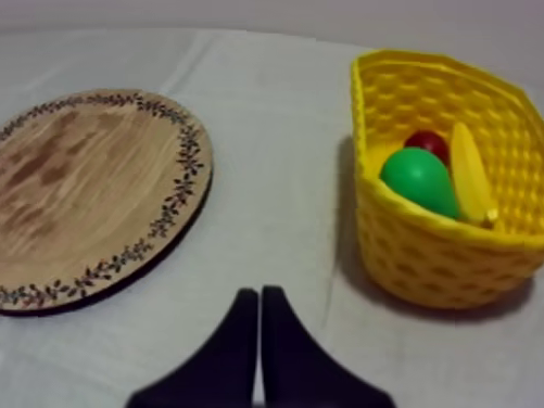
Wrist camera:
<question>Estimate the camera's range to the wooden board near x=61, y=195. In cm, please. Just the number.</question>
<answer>36.7</answer>
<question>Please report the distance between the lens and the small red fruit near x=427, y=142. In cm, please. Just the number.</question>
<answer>37.4</answer>
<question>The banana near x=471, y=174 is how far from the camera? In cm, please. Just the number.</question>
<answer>33.7</answer>
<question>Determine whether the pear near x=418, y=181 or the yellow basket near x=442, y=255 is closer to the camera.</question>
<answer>yellow basket</answer>
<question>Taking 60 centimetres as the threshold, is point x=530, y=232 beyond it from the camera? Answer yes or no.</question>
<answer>No</answer>
